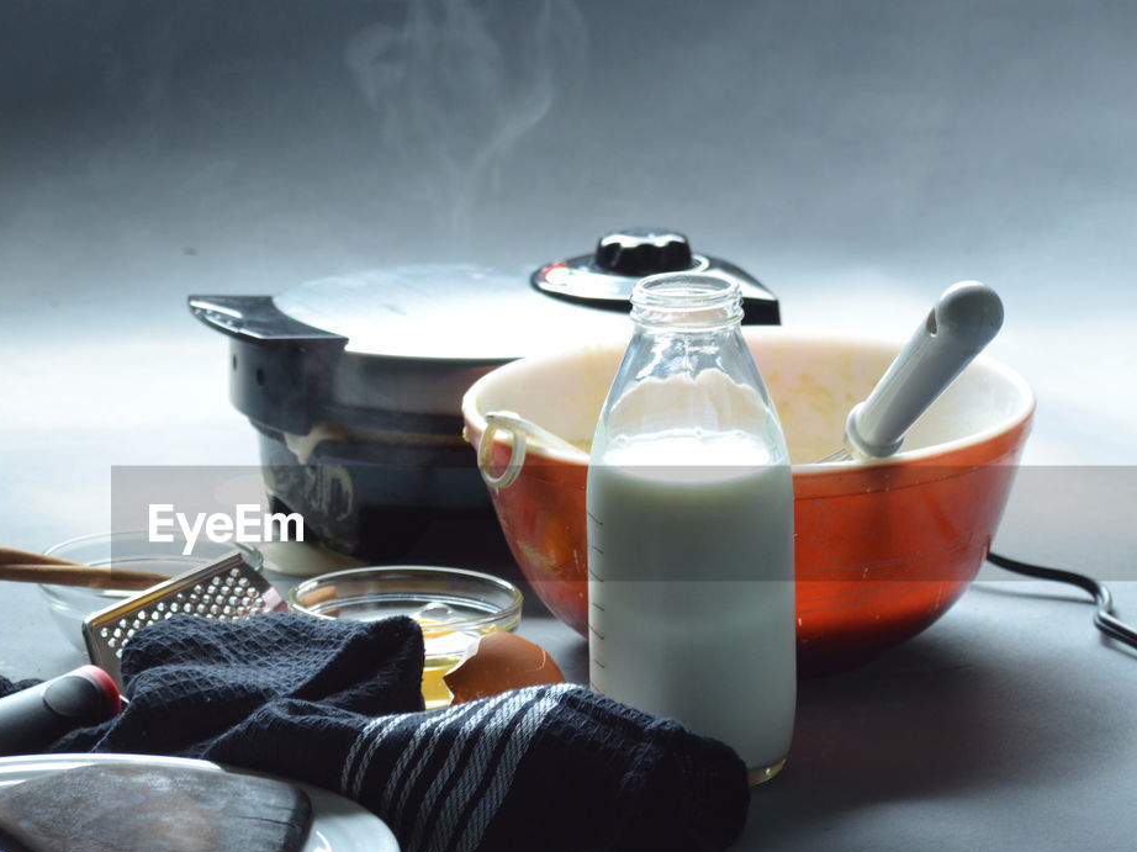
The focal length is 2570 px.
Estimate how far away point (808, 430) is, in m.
1.068
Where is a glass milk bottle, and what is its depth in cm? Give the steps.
Location: (692, 528)
Edge pixels: (678, 271), (754, 779)
Size in the image = sqrt((754 - 678)^2 + (779 - 271)^2) = 514 px
Actual size ≈ 17.4 cm
Distance = focal length * actual size / size in the image = 2570 * 17.4 / 514 = 87.0 cm
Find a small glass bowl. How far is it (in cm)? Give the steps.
Location: (422, 602)
Edge pixels: (295, 588), (517, 625)
Size in the image = sqrt((517 - 295)^2 + (625 - 588)^2) = 225 px
Actual size ≈ 9.1 cm
Distance = focal length * actual size / size in the image = 2570 * 9.1 / 225 = 103.9 cm
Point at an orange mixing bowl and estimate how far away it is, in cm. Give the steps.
Location: (842, 507)
Edge pixels: (477, 450), (1003, 502)
Size in the image = sqrt((1003 - 477)^2 + (502 - 450)^2) = 529 px
Actual size ≈ 19.7 cm
Distance = focal length * actual size / size in the image = 2570 * 19.7 / 529 = 95.7 cm
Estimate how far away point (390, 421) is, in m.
1.121
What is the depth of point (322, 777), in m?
0.842
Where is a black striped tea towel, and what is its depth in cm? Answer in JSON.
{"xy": [295, 724], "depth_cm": 84.9}
